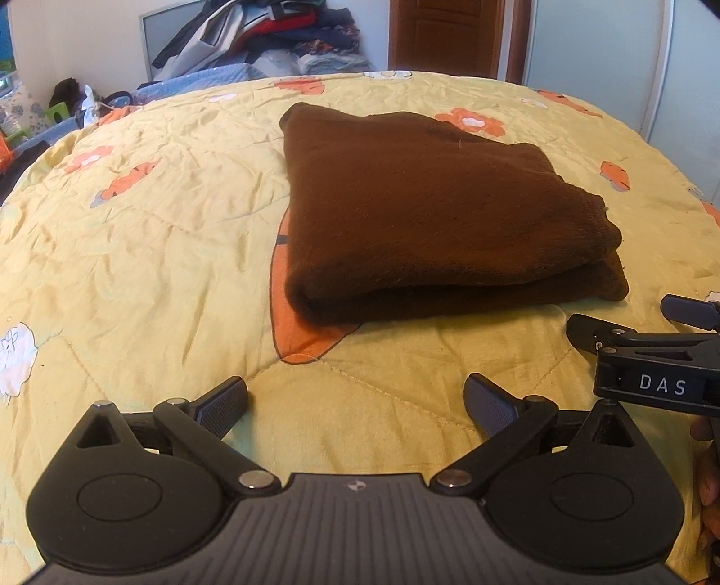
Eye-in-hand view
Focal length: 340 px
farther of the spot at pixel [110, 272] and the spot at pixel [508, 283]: The spot at pixel [110, 272]
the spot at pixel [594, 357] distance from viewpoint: 14.9 cm
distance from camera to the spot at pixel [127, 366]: 14.9 cm
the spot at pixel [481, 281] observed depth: 15.5 cm
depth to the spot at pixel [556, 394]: 13.7 cm
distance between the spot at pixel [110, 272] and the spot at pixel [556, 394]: 28.7 cm
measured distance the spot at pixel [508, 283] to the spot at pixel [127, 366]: 20.4 cm
